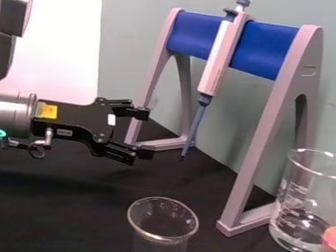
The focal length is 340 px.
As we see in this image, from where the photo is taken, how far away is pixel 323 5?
49.0 cm

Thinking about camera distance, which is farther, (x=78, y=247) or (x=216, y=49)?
(x=216, y=49)

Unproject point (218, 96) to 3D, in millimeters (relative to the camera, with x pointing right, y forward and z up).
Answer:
(99, 683, 57)

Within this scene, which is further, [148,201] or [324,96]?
[324,96]

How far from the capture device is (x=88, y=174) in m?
0.552

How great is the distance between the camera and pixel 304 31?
0.410 meters

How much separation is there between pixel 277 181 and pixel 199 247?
22.0 centimetres

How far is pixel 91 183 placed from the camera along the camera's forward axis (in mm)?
527

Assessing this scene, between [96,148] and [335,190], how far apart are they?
0.283 m

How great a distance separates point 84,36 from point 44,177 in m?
0.689

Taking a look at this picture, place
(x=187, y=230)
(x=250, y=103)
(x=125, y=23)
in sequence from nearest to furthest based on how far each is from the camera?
(x=187, y=230) → (x=250, y=103) → (x=125, y=23)

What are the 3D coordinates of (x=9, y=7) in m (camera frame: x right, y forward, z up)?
(-0.140, 0.312, 0.105)

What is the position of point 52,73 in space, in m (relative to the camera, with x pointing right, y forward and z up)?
(-0.366, 1.098, 0.164)

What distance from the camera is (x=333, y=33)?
0.480 meters

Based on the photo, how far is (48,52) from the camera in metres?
1.071

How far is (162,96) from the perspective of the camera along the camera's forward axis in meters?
0.850

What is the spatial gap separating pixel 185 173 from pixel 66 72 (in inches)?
26.62

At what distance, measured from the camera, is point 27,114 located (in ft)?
1.286

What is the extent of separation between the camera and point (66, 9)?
105.5 cm

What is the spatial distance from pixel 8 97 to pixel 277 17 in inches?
16.31

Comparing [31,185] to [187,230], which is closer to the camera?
[187,230]

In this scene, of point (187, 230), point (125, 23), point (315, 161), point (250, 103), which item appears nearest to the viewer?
point (187, 230)

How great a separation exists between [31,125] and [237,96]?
0.380 meters
